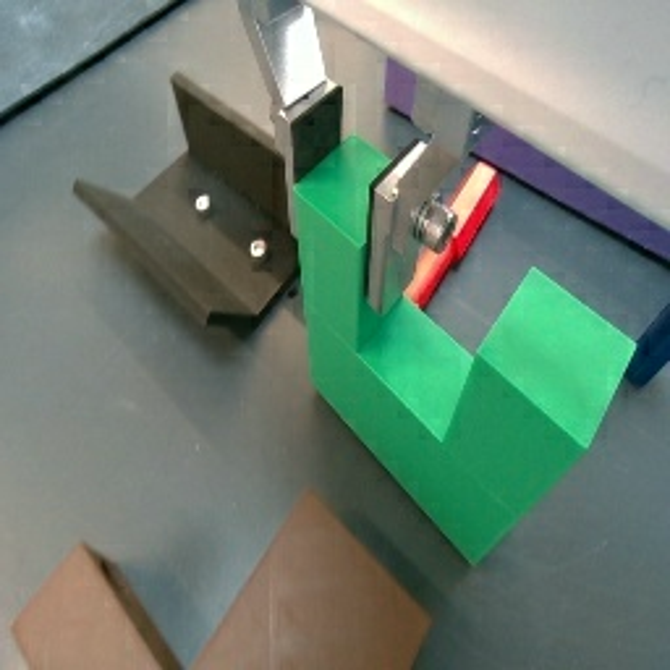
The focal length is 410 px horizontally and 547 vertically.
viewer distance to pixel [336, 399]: 20.4 cm.
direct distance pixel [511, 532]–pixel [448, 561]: 3.2 cm.
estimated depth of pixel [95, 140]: 31.6 cm.
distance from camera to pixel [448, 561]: 18.2 cm.
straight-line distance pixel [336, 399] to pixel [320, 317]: 4.4 cm.
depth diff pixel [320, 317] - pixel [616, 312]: -6.5 cm.
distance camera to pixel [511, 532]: 18.7 cm.
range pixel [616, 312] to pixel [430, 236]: 18.5 cm.
